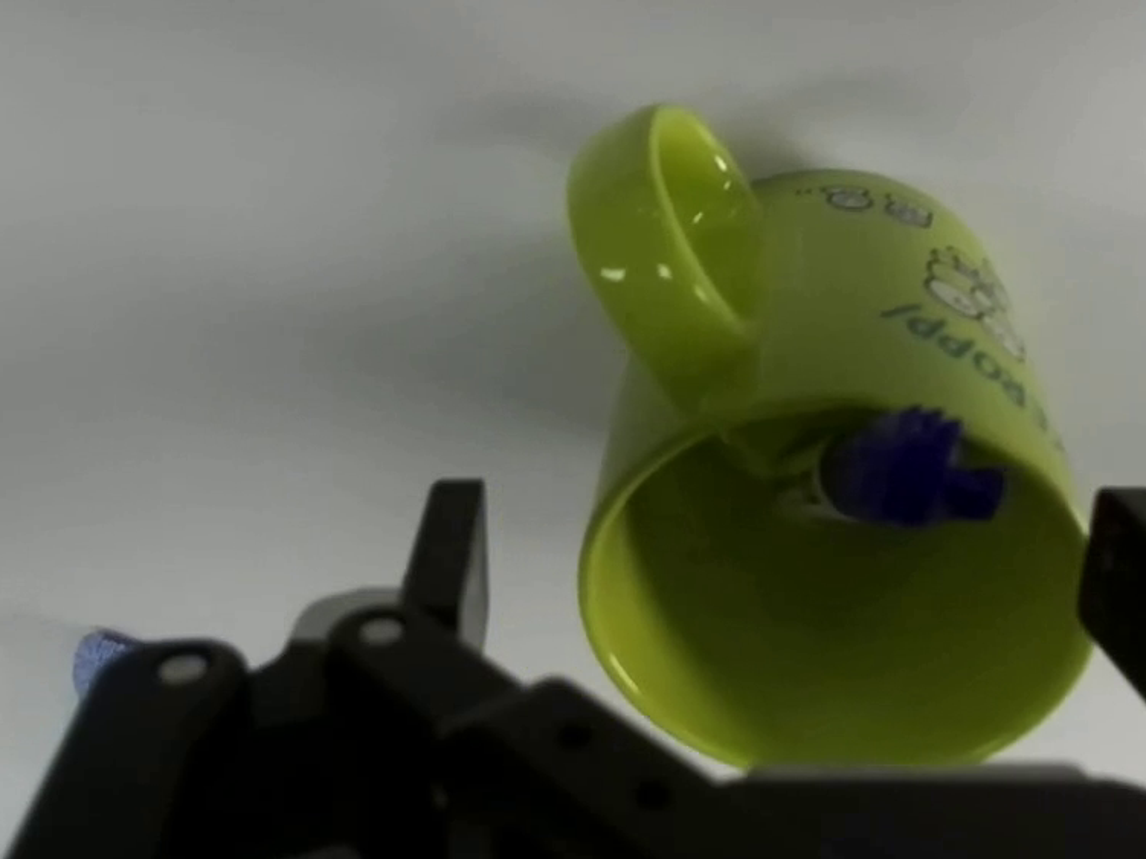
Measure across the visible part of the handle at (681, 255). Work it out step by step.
True size ≈ 4.8 cm
Edges: (612, 127), (742, 368)
Size in pixels = √((742 − 612)² + (368 − 127)²) = 274 px
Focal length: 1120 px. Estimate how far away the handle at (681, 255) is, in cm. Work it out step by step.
Distance = focal length × true size / size in pixels = 1120 × 4.8 / 274 = 19.6 cm
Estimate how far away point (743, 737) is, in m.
0.216
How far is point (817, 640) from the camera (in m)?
0.239
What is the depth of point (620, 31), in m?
0.240
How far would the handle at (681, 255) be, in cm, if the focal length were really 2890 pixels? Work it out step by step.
Distance = focal length × true size / size in pixels = 2890 × 4.8 / 274 = 50.6 cm
